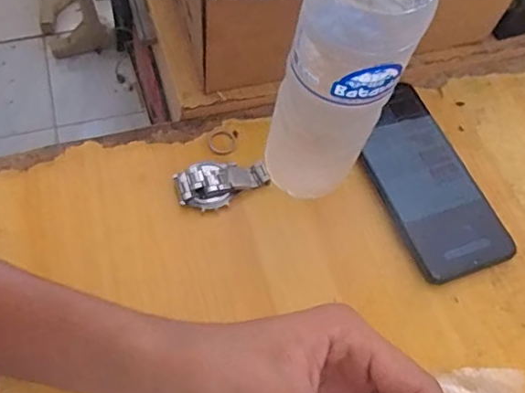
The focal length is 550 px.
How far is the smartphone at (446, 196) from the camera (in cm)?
41.5
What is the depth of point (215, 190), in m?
0.39
